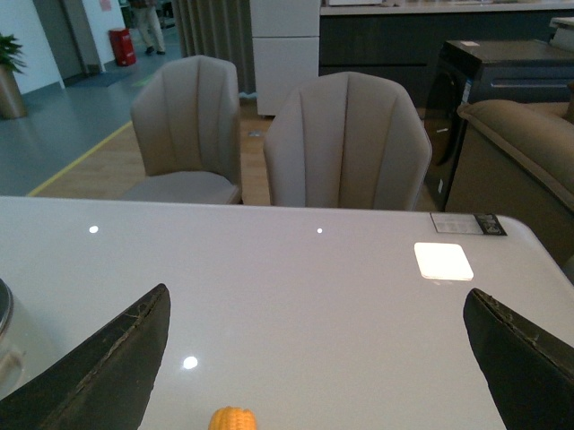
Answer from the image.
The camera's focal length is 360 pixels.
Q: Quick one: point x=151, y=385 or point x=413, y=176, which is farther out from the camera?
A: Point x=413, y=176
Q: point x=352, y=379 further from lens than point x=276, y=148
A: Nope
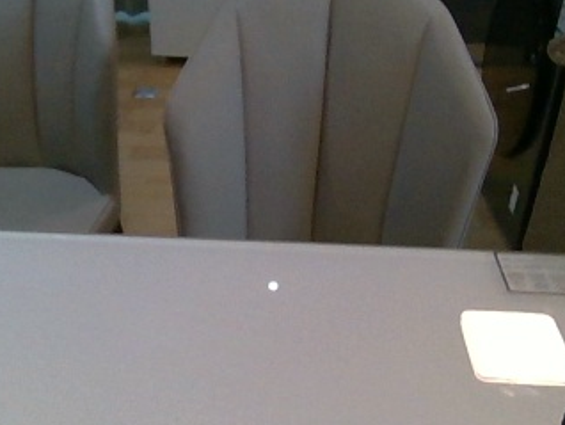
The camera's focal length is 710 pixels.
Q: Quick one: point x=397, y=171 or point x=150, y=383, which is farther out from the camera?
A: Point x=397, y=171
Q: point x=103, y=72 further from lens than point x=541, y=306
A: Yep
